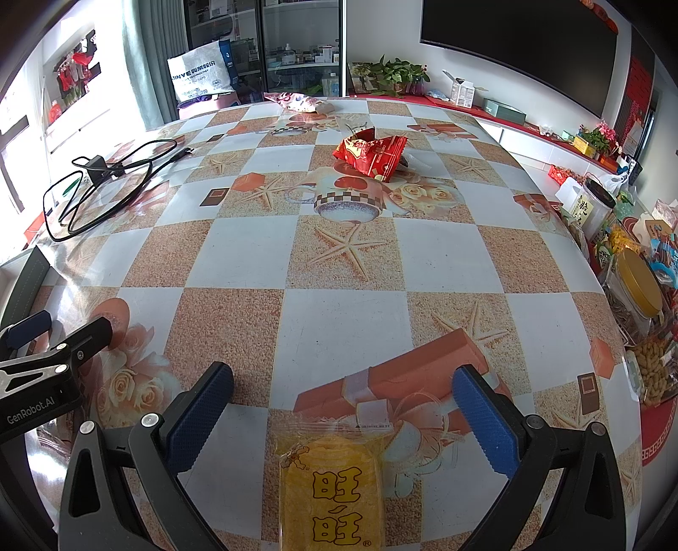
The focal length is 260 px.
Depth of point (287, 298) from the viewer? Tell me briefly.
From the lens, point (287, 298) is about 13.8 cm away.
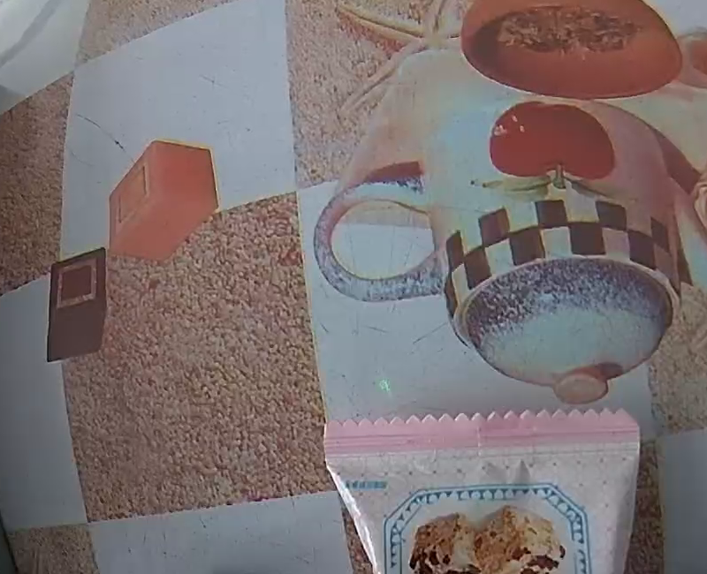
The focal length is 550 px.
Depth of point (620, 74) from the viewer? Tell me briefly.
From the lens, point (620, 74) is about 11.1 cm away.
